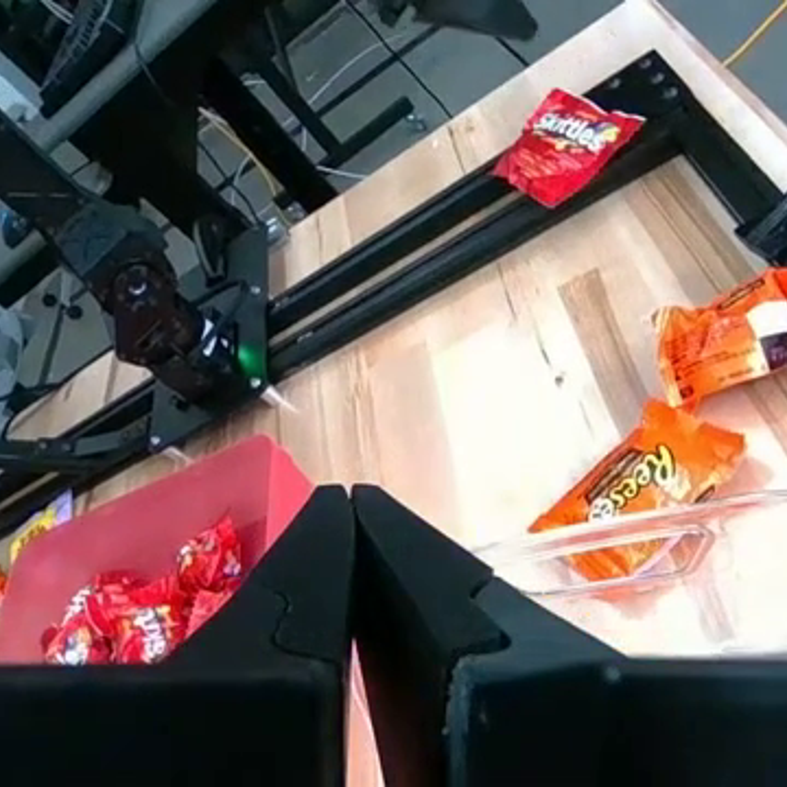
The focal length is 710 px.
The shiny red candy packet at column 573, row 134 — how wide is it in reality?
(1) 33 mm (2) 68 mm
2
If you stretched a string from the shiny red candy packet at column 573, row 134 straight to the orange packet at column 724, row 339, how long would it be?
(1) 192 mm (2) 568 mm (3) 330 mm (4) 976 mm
1
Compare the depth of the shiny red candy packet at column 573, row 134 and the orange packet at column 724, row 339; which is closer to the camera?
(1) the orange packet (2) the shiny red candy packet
1
